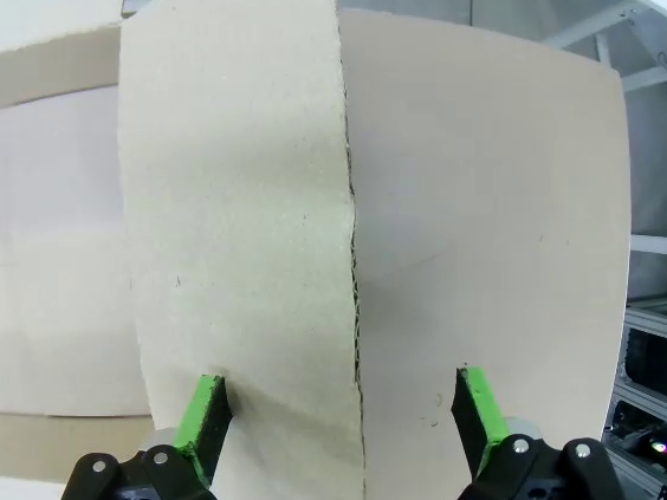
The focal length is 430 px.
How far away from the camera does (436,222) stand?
29.3cm

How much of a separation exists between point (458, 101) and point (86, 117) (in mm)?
268

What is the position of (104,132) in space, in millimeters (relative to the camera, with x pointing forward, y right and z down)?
(270, -161, -85)

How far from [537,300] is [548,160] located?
108 mm

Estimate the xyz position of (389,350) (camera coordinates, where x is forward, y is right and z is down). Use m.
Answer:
(0.292, 0.039, 0.069)

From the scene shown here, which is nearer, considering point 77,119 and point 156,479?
point 156,479

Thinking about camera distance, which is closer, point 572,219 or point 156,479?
point 156,479

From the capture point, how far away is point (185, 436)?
10.4 cm

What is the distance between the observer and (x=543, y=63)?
0.294 meters

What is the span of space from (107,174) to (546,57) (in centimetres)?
34.6

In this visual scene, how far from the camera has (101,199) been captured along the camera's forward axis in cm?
27.4

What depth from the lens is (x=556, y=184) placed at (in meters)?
0.301

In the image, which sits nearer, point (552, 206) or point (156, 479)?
point (156, 479)

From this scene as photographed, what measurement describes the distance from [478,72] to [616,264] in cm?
19.3

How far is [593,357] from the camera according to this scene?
31.0 cm

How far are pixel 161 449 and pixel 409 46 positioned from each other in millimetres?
287

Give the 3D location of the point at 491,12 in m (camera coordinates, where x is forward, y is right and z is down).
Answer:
(1.102, 0.477, -0.714)

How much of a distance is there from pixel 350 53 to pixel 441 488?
0.333 m

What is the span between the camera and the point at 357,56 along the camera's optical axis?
0.275 m

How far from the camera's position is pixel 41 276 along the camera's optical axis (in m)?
0.272

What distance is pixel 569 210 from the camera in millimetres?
303
